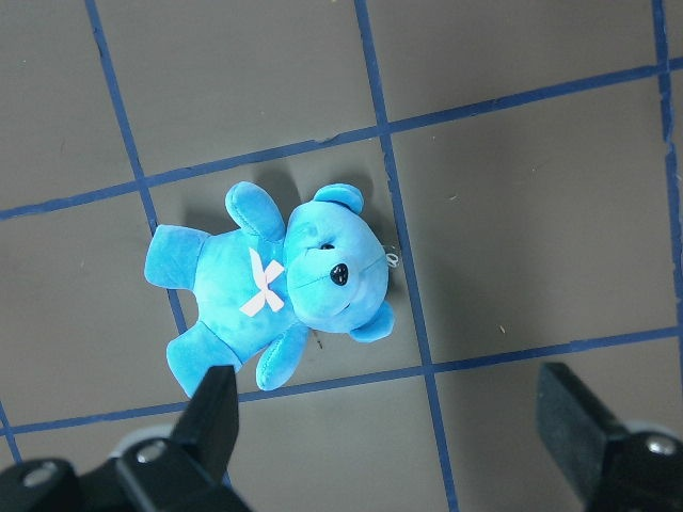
Would you say point (126, 339) or point (667, 192) is farther from the camera? Point (126, 339).
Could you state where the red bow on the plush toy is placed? The bow on the plush toy is white rather than red, and it is placed on the chest.
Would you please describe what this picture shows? The picture shows a light blue teddy bear with a white bow lying on a grey surface marked with a grid of blue lines, with two black gripper fingers visible at the bottom corners.
For this image, determine the depth of point (171, 214). (Unit: mm) ~478 millimetres.
Which has the lower depth value, point (64, 381) or the blue teddy bear near (279, 283)? The blue teddy bear near (279, 283).
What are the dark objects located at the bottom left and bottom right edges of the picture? They are the black fingers of the gripper.
